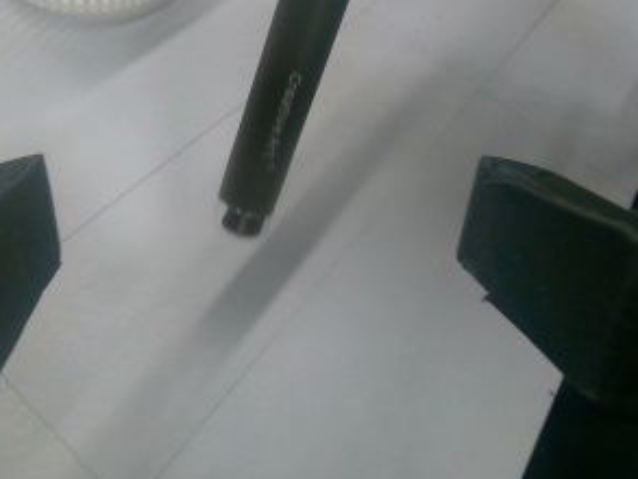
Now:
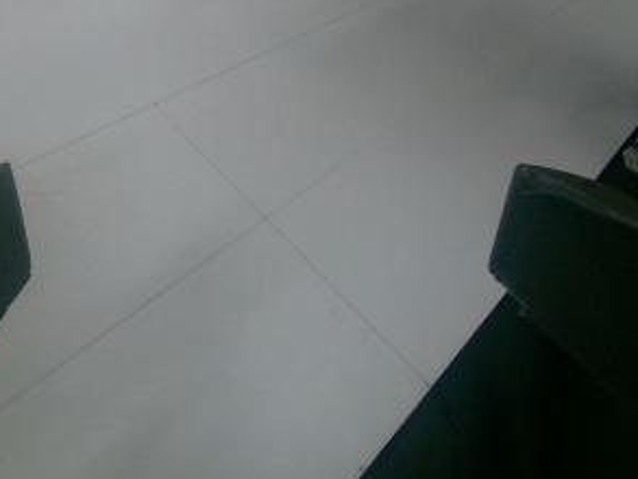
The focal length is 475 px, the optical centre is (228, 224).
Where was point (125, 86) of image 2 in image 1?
out of view
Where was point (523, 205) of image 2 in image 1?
on the gripper
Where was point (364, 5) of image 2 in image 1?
hidden
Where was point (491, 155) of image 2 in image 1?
[454, 301]
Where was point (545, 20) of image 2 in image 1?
[508, 59]
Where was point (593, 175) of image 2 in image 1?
hidden
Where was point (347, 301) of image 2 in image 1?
out of view
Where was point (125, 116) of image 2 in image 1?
out of view
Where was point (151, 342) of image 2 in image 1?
out of view
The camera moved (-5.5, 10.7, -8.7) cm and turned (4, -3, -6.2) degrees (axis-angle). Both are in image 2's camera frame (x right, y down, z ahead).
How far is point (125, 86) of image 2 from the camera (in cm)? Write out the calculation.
In image 1: out of view, so can't triangulate
Estimated depth: about 27.0 cm
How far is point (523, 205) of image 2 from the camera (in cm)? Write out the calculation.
In image 1: it moves with the camera, so can't triangulate
Estimated depth: about 8.0 cm
